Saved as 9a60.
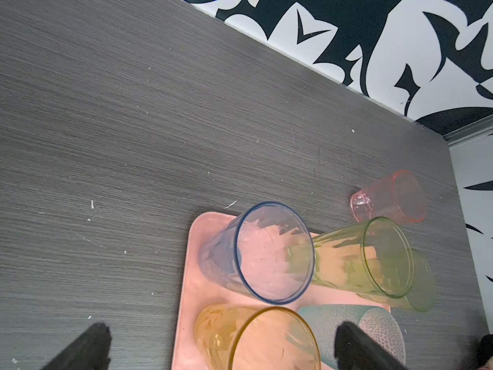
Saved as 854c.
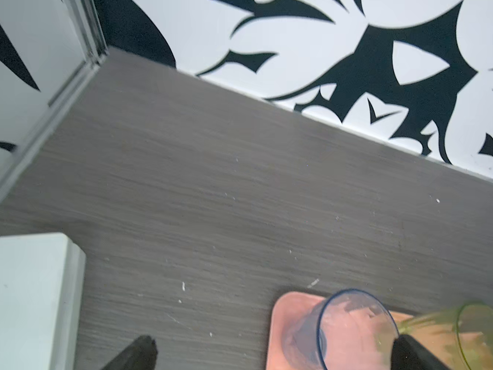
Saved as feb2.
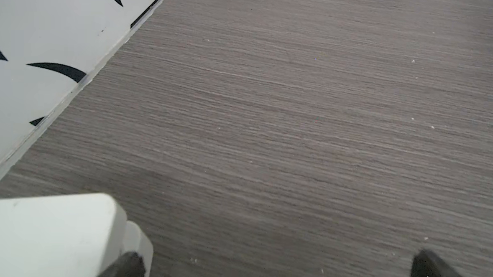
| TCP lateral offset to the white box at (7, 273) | 3.9 in to the left |
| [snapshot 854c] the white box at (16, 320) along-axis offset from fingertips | 4.0 in |
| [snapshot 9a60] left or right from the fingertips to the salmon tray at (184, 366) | left |
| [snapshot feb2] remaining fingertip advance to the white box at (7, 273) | 0.3 in |
